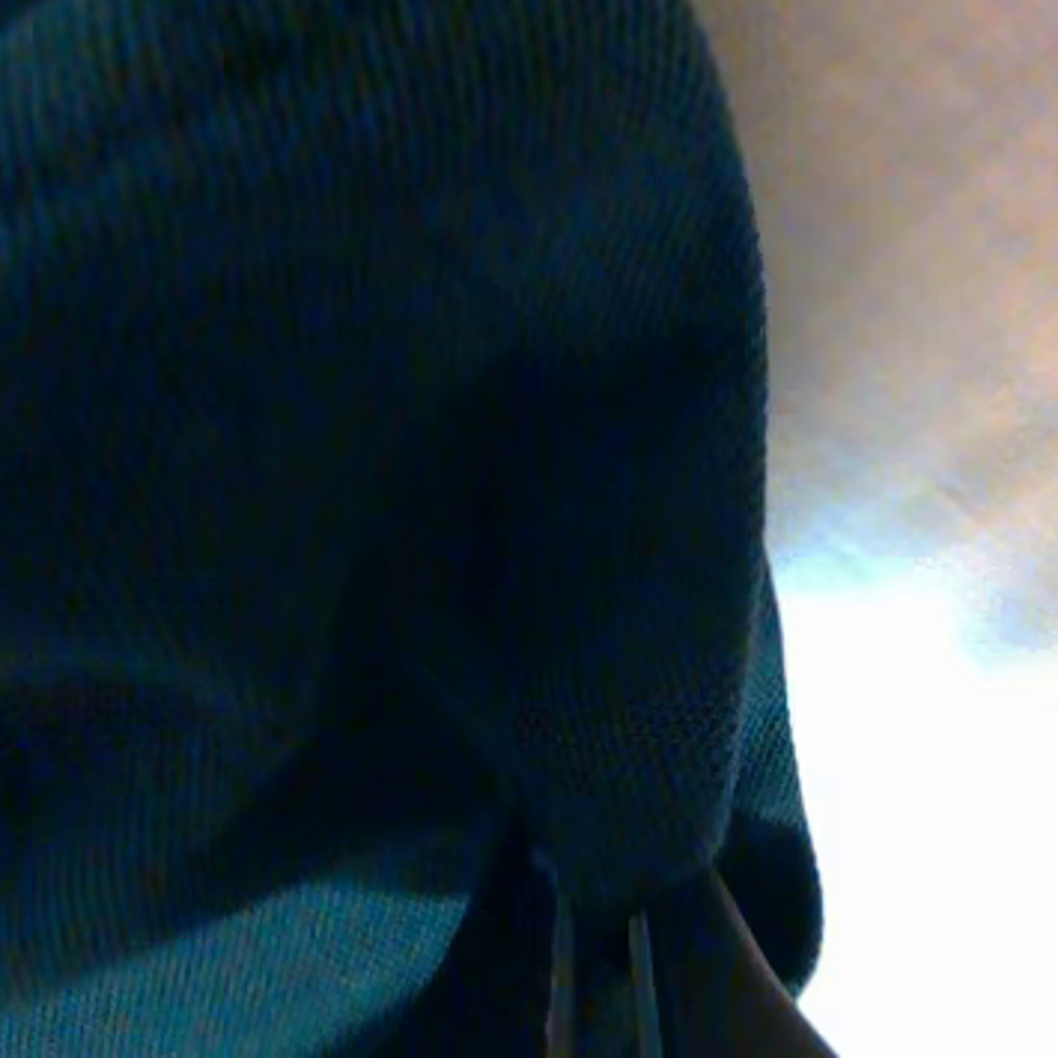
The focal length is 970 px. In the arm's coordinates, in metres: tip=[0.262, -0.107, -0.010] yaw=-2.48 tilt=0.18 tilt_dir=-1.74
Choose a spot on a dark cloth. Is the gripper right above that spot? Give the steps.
Dark cloth: pixel (248, 460)
Going straight down, the gripper lands at: (584, 821)
Offset right in the picture: about -0.031 m
Offset up in the picture: about 0.039 m
Picture right, in the arm's axes = (cos(yaw), sin(yaw)) = (cos(-2.48), sin(-2.48)) = (-0.789, -0.614)
Picture up, in the arm's axes = (-sin(yaw), cos(yaw)) = (0.614, -0.789)
Move = offset right * picture right + offset up * picture up = -0.031 * (-0.789, -0.614) + 0.039 * (0.614, -0.789) = (0.048, -0.012) m
Goal = tip + move = (0.262, -0.107) + (0.048, -0.012) = (0.310, -0.119) m
Distance to move = sqrt(0.048^2 + (-0.012)^2) = 0.049 m
Lined up (within 0.02 m)? 0.049 >= 0.02, so no
